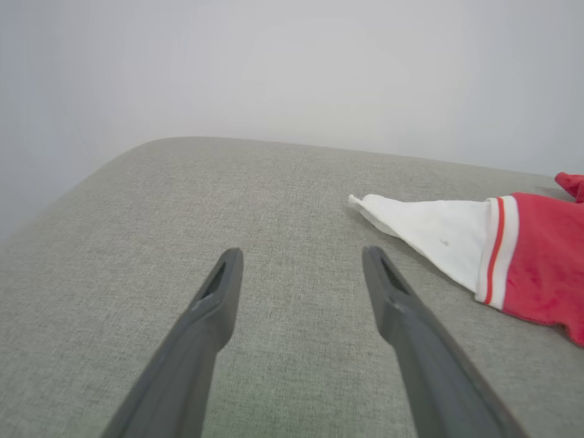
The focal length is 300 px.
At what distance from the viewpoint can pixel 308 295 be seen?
204 mm

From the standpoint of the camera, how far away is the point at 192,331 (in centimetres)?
7.2

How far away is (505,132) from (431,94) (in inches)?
5.54

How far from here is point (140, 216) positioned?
27.8 centimetres

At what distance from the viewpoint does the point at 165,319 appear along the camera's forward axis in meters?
0.192

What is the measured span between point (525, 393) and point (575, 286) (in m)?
0.079

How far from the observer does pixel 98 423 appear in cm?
14.9

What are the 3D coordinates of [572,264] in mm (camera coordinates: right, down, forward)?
(183, 30, 185)

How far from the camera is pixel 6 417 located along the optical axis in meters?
0.151

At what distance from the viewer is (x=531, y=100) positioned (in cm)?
42.4

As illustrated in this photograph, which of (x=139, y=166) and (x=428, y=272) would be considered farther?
(x=139, y=166)

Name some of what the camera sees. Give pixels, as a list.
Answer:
- pale wall (306, 67)

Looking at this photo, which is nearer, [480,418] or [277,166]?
[480,418]

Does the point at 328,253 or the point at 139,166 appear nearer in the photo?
the point at 328,253

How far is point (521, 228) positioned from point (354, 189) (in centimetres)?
14.9

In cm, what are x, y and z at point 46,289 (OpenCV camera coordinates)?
(-17.3, 5.0, 21.5)

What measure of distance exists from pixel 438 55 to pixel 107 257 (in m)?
0.472

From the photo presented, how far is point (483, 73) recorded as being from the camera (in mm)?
412
